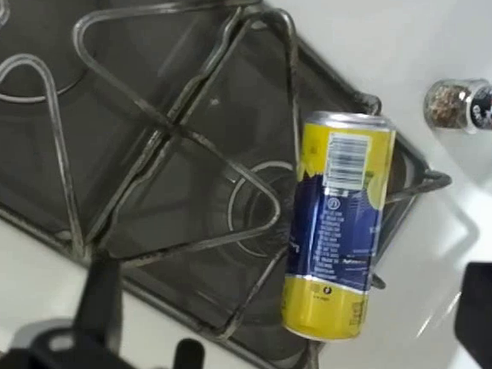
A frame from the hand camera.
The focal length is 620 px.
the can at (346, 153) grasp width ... 5.5 centimetres
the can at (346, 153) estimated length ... 14.5 centimetres
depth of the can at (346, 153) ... 38.0 centimetres
